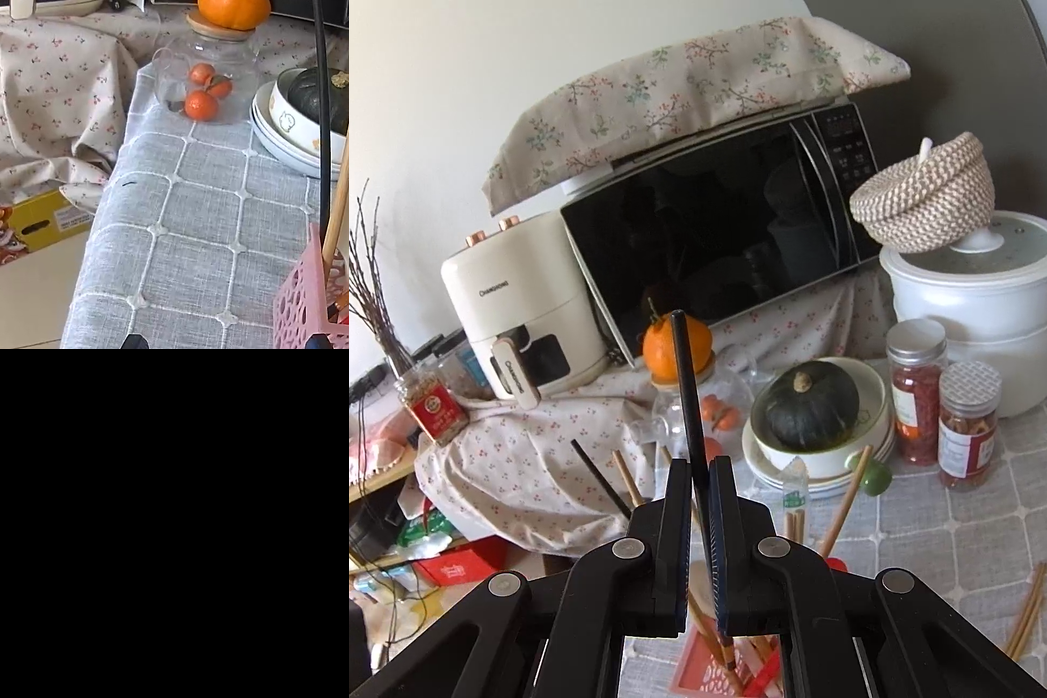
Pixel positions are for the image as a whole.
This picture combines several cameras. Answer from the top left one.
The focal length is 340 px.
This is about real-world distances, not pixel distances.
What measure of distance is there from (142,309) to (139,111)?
0.295m

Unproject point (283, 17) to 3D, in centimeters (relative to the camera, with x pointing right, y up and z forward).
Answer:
(17.9, 29.3, 54.8)

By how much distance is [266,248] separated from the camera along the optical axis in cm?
30.2

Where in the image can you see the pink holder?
(340, 318)

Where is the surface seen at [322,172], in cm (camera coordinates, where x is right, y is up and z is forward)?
(8.4, 0.4, 18.3)

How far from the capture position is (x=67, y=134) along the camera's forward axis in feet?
1.799

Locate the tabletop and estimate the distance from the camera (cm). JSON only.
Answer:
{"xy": [195, 224], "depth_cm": 31.4}

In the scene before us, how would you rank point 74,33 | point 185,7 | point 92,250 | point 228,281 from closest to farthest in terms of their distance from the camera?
1. point 228,281
2. point 92,250
3. point 74,33
4. point 185,7

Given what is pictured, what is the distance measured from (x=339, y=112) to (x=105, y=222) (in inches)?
10.74

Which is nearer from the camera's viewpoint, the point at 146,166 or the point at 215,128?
the point at 146,166

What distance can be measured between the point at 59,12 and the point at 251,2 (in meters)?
0.286

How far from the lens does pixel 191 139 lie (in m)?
0.408

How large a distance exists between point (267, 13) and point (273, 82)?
0.323 ft

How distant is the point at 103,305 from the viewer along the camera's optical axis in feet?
0.821

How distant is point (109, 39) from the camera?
18.35 inches

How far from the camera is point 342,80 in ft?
1.143

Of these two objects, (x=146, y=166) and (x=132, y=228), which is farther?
(x=146, y=166)

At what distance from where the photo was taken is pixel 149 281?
10.55 inches

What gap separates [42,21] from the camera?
436 mm
